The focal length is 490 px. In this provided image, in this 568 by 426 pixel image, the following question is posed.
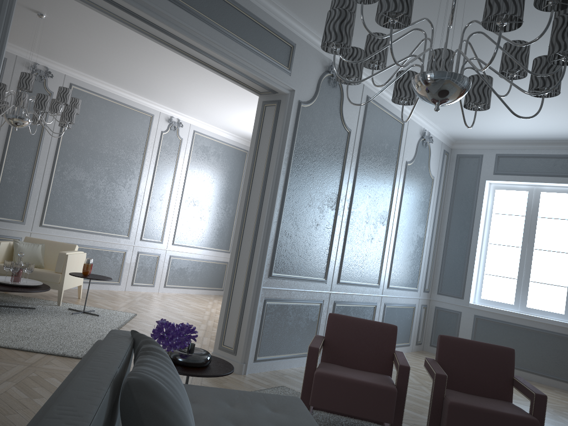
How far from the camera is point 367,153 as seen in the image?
4.87 metres

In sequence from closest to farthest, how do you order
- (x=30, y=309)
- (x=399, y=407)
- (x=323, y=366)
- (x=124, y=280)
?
(x=399, y=407), (x=323, y=366), (x=30, y=309), (x=124, y=280)

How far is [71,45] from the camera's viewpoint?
17.3ft

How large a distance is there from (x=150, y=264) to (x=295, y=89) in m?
4.42

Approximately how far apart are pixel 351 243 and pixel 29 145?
4016 mm

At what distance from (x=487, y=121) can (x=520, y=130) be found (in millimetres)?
425

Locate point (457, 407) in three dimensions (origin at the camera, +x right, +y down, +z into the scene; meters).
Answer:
(0.89, 1.04, 2.51)

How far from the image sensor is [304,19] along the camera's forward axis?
149 inches

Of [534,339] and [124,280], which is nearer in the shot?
[534,339]

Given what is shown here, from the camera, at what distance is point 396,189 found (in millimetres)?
5408

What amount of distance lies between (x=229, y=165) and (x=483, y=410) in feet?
21.3

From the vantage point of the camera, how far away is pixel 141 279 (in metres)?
7.25

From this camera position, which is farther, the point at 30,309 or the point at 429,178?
the point at 429,178

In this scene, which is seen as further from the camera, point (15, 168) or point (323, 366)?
point (15, 168)

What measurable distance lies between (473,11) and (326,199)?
1880mm

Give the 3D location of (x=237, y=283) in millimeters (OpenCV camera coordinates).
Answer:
(-368, 623, 3865)

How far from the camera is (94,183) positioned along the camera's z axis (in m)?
6.57

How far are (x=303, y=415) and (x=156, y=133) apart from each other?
600cm

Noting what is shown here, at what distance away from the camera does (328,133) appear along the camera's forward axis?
4.32 m

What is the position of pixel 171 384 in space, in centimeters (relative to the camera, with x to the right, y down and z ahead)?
(-26, 41, 113)

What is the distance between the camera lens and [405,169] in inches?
217

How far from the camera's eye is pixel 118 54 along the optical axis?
5307 mm

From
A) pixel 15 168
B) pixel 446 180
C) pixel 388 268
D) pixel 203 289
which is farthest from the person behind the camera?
pixel 203 289
